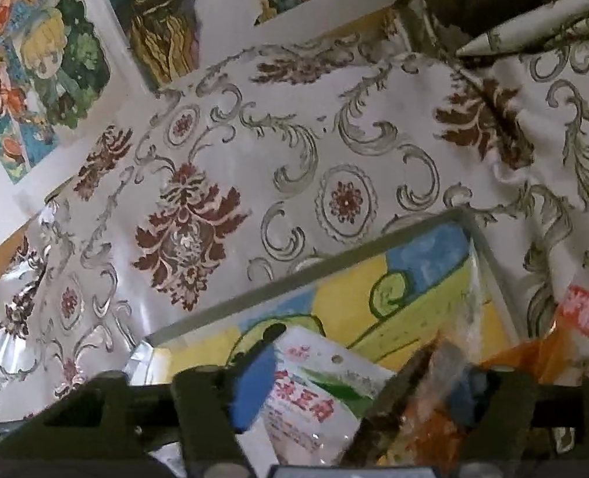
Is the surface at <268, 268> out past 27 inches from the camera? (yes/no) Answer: no
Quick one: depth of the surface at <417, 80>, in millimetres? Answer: Roughly 475 millimetres.
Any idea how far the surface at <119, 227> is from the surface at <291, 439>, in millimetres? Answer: Roughly 425 millimetres.
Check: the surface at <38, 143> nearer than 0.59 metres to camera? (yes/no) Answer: no
